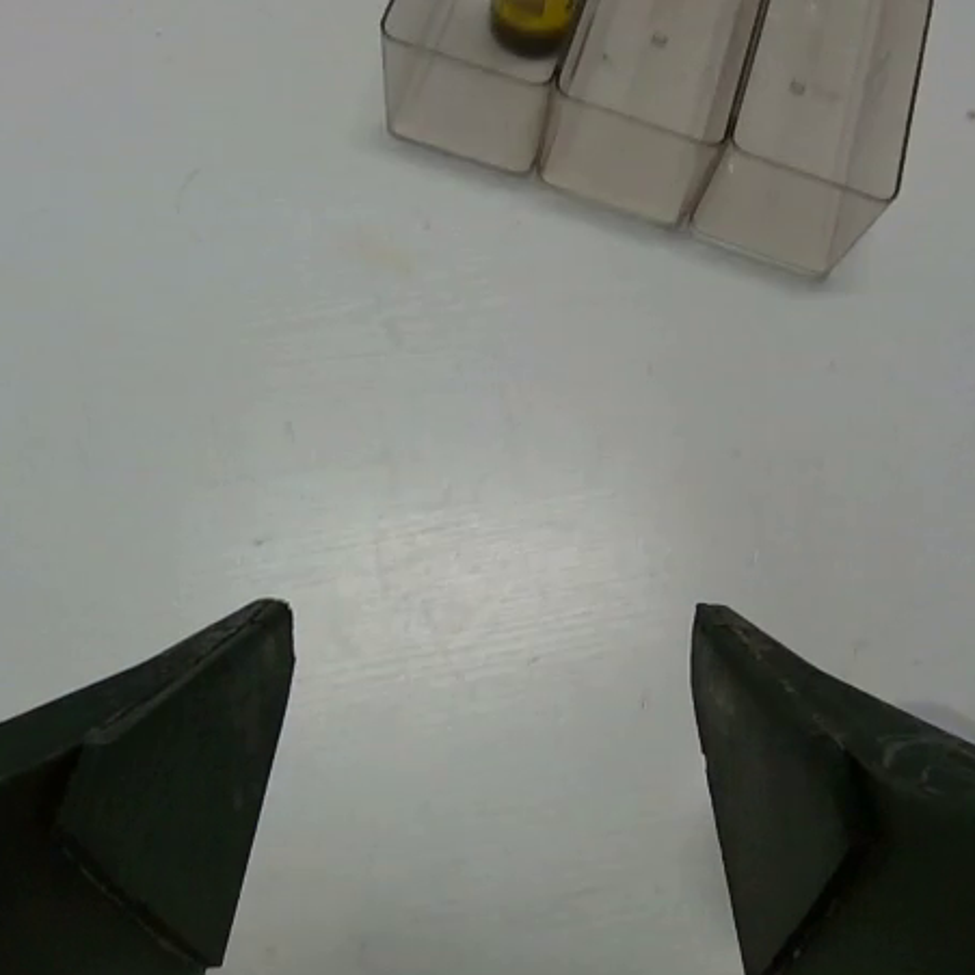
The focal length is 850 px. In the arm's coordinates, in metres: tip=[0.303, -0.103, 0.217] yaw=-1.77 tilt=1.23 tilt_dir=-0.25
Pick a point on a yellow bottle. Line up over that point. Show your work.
Yellow bottle: at (537, 37)
Spot straight below the gripper: (432, 737)
Error right in the picture ≈ 0.039 m
Error up in the picture ≈ 0.343 m
Picture right, in the arm's axes = (cos(yaw), sin(yaw)) = (cos(-1.77), sin(-1.77)) = (-0.198, -0.980)
Picture up, in the arm's axes = (-sin(yaw), cos(yaw)) = (0.980, -0.198)
Move = error right * picture right + error up * picture up = 0.039 * (-0.198, -0.980) + 0.343 * (0.980, -0.198) = (0.328, -0.106) m
New position = tip + move = (0.303, -0.103) + (0.328, -0.106) = (0.631, -0.209) m
Distance to move = sqrt(0.328^2 + (-0.106)^2) = 0.345 m
Lined up to begin with (within 0.02 m)? 0.345 >= 0.02, so no
